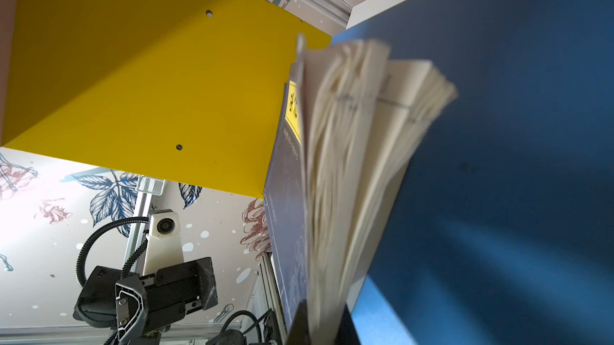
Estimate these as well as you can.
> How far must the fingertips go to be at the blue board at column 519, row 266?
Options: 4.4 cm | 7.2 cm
7.2 cm
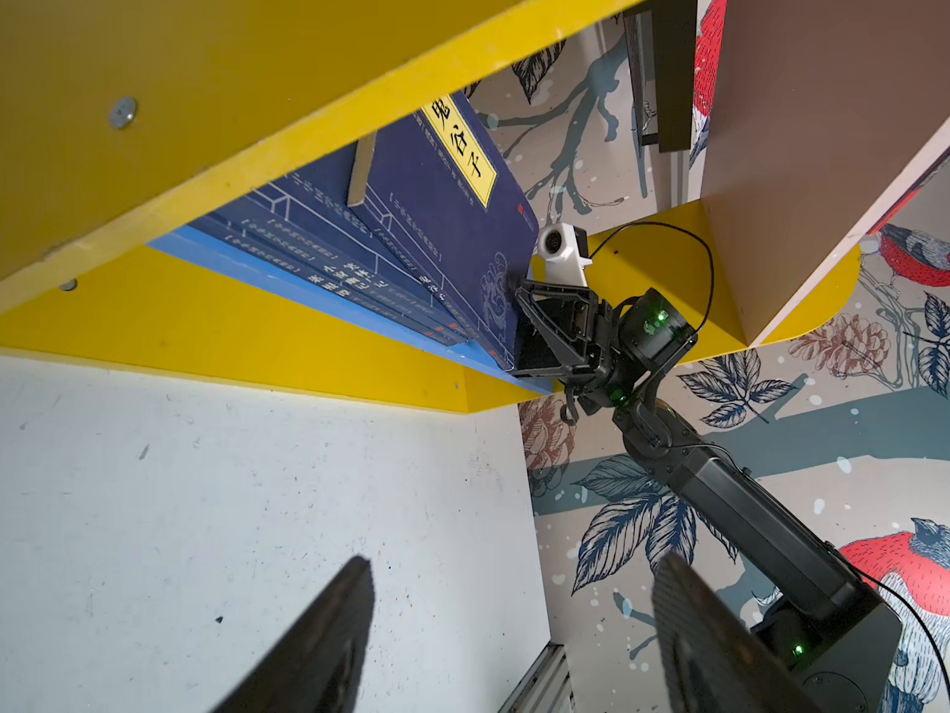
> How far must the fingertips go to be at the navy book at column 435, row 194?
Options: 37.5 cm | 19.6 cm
19.6 cm
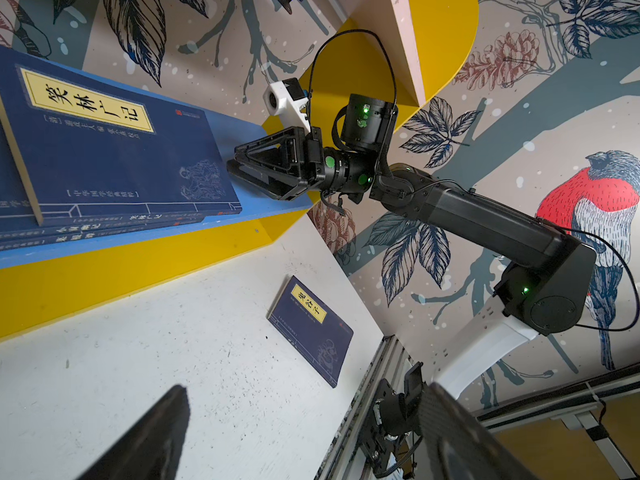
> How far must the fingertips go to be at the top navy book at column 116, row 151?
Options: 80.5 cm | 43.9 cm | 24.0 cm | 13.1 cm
24.0 cm
